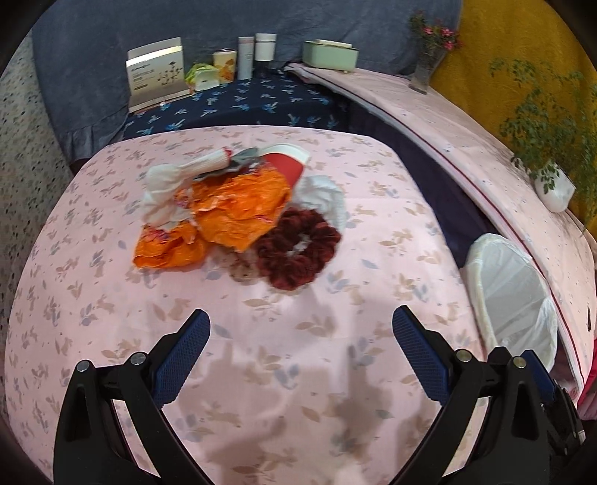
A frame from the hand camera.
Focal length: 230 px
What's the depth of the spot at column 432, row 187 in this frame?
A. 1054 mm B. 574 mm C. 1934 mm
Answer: B.
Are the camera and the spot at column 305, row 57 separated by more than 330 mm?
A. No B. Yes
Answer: B.
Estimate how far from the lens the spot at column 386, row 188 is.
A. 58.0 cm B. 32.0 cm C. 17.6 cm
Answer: B.
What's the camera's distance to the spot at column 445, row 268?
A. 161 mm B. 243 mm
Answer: B.
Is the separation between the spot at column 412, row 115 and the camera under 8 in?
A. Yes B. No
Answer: B.
